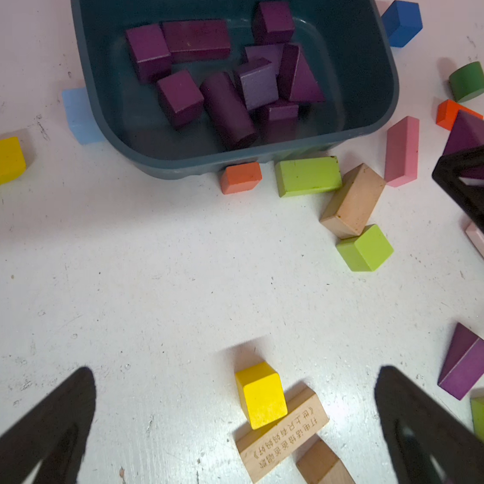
Once the image is turned upside down by a half-turn rotation, is the purple bar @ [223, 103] on the left or right of the purple brick @ [145, 39]?
left

If the image were rotated 90 degrees clockwise, would the purple bar be below or above the purple brick @ [145, 39]?
below

